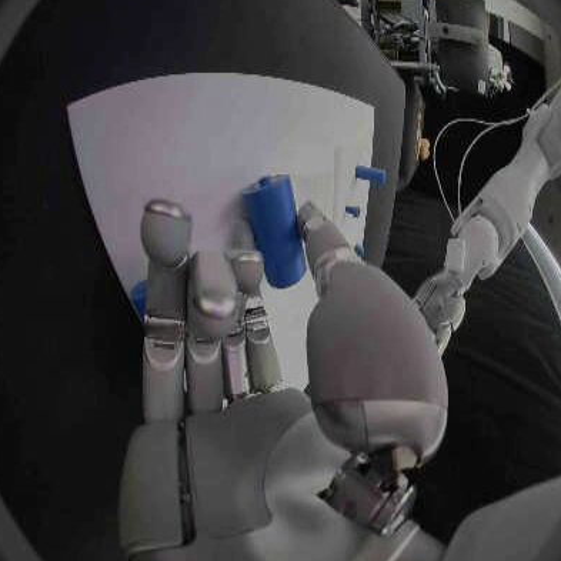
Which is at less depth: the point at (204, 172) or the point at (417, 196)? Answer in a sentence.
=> Between the point at (204, 172) and the point at (417, 196), the lens is nearest to the point at (204, 172).
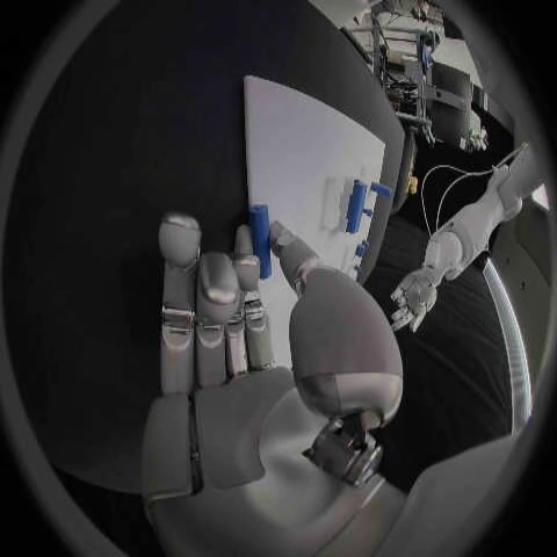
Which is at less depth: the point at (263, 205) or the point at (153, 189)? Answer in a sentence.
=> Between the point at (263, 205) and the point at (153, 189), the lens is nearest to the point at (153, 189).
